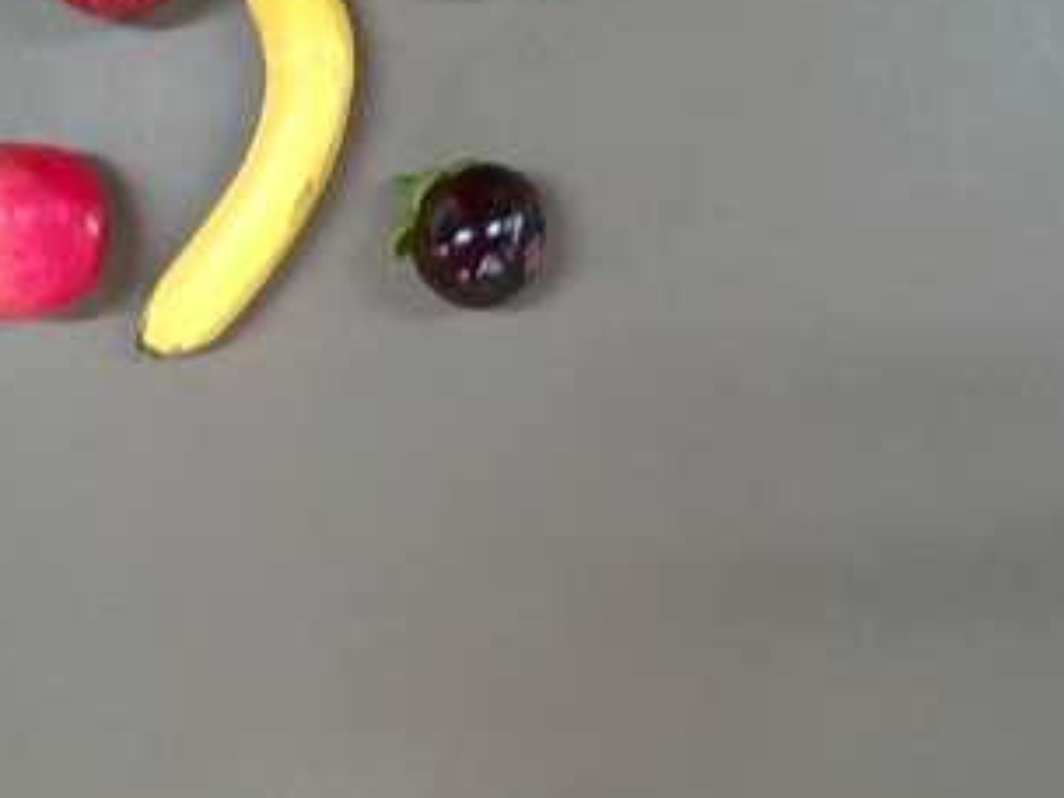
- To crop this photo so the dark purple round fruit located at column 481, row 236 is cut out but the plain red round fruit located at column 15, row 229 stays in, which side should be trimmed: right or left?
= right
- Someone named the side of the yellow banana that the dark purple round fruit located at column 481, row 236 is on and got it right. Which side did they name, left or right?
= right
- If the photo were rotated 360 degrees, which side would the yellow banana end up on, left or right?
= left
